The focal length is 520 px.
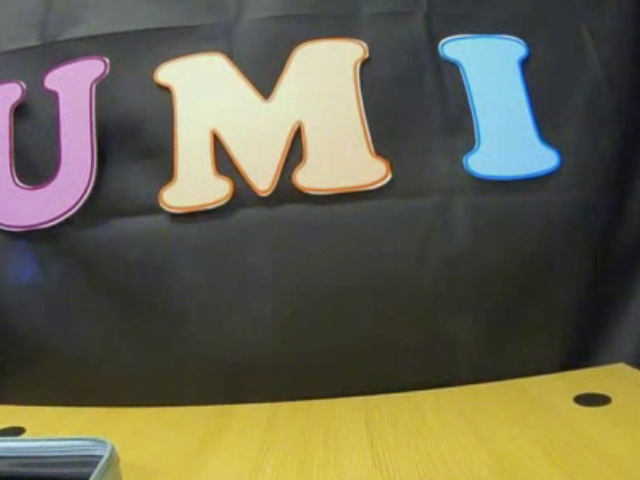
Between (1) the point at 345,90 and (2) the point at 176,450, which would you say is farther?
(1) the point at 345,90

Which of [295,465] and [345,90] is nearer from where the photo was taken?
[295,465]

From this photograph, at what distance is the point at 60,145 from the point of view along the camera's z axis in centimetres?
80.7

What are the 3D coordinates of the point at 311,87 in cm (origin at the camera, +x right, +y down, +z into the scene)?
(-1.4, -29.7, 82.0)

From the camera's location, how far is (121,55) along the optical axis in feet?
2.714

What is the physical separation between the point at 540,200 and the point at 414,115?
264 mm

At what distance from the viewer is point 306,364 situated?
0.778m

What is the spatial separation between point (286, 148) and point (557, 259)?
49.8cm

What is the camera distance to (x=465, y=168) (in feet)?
2.617

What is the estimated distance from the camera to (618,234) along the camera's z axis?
2.634ft

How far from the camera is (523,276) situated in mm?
781

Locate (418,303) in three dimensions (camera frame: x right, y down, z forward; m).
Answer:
(0.156, 0.112, 0.779)

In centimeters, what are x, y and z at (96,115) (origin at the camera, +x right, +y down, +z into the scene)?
(-39.5, -26.4, 81.3)

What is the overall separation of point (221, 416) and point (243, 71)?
64.5cm

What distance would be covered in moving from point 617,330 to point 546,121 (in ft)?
1.464

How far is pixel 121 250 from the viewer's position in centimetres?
79.3

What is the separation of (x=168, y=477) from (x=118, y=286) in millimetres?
410

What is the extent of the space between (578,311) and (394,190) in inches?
15.69

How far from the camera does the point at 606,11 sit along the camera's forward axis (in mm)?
838

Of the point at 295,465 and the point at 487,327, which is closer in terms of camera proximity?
the point at 295,465

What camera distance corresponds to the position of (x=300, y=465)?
1.652 feet
